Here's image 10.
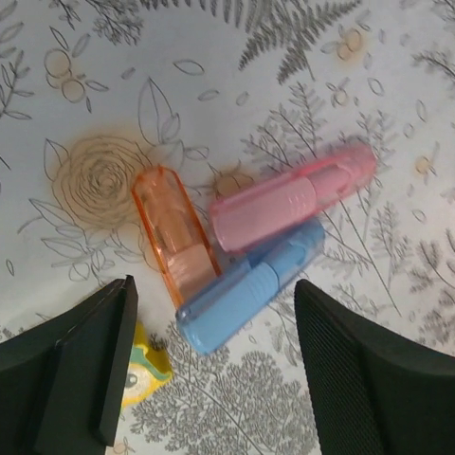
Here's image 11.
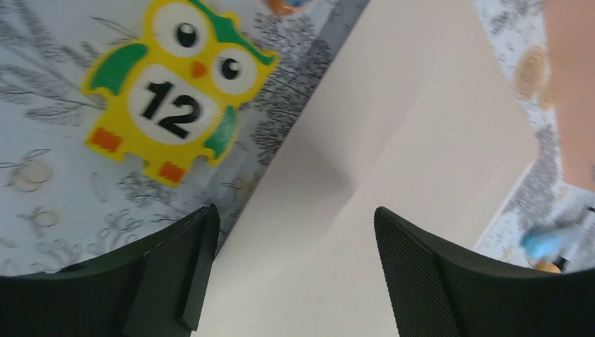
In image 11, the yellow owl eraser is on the left.
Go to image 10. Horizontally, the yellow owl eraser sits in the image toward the left.
